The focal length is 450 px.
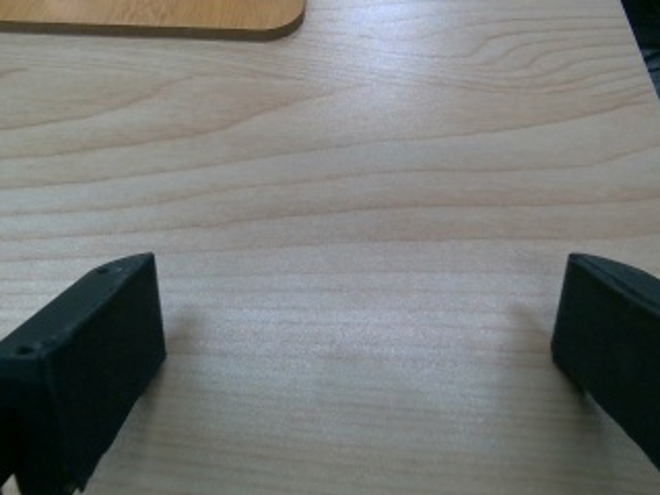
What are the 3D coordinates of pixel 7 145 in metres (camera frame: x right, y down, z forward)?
(-0.091, -0.029, 0.124)

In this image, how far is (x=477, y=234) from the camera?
113mm

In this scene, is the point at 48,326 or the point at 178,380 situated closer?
the point at 48,326

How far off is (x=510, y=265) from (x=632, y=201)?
40 mm

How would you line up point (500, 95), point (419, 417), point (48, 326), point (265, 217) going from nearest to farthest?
point (48, 326), point (419, 417), point (265, 217), point (500, 95)

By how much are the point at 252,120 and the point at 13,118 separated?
0.232 feet

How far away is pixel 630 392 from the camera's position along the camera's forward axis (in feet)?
0.227

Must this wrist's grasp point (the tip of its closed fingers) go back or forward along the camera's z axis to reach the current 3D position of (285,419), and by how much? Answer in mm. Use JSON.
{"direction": "back", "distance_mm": 21}

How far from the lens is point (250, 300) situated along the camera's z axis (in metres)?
0.104

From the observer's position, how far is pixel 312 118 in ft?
0.427

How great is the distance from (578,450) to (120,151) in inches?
5.19

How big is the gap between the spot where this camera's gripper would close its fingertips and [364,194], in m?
0.021

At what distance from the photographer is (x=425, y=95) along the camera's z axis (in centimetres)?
13.5

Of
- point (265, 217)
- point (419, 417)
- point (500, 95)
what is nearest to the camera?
point (419, 417)

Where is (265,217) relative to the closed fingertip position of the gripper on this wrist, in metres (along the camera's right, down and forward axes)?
(-0.023, -0.014, 0.002)

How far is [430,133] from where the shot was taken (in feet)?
0.421

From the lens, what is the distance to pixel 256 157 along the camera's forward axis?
0.123 m

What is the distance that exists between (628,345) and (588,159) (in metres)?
0.073

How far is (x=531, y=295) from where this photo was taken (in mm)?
105

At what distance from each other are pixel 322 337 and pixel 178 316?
3.3 centimetres

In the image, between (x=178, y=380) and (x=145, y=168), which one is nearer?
(x=178, y=380)

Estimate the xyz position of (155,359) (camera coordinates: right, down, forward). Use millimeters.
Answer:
(-34, 22, 86)

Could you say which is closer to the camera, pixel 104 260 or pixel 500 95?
pixel 104 260

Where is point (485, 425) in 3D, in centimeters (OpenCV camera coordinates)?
(3.2, 3.6, 9.2)

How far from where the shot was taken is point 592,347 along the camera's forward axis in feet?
0.253

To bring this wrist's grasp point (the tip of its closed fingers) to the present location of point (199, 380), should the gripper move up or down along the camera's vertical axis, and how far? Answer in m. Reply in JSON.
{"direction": "down", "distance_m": 0.022}
